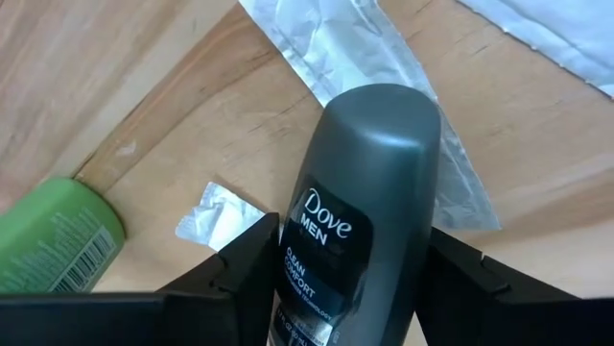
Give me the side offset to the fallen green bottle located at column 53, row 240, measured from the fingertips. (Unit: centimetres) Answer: Something like 8.7 cm left.
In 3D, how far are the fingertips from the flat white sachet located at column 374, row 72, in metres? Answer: approx 0.058 m
